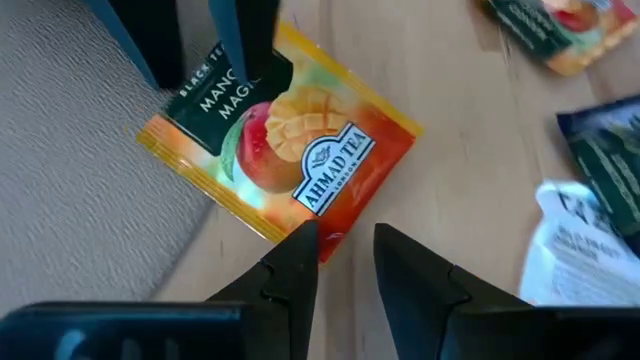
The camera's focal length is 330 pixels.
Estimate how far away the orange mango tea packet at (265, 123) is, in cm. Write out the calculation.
Real size: about 7.3 cm
Endpoints: (196, 70), (367, 201)
Size in the image = sqrt((367 - 196)^2 + (201 - 70)^2) = 215 px
Depth = focal length * real size / size in the image = 330 * 7.3 / 215 = 11.2 cm
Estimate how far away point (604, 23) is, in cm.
16.5
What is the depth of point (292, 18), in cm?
13.7
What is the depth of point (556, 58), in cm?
15.2
